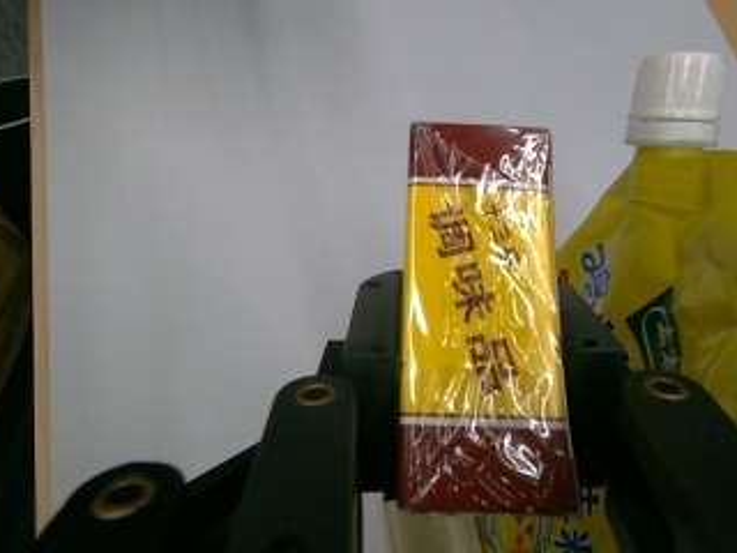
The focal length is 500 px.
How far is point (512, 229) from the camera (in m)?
0.09
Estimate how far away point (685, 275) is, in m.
0.11
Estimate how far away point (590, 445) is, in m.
0.08
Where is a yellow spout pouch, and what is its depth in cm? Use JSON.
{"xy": [689, 277], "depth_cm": 11.1}
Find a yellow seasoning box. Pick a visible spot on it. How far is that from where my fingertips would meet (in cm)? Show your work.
Where the fingertips would meet: at (455, 305), depth: about 11.2 cm
Yellow seasoning box: at (487, 312), depth: about 8.1 cm
Ahead = object depth - fingertip depth = 8.1 - 11.2 = -3.1 cm
Right of the fingertips: about 0.3 cm
Down from the fingertips: about -0.1 cm
Straight-line distance = sqrt(ahead^2 + right^2 + down^2) = sqrt((-3.1)^2 + 0.3^2 + (-0.1)^2) = 3.1 cm
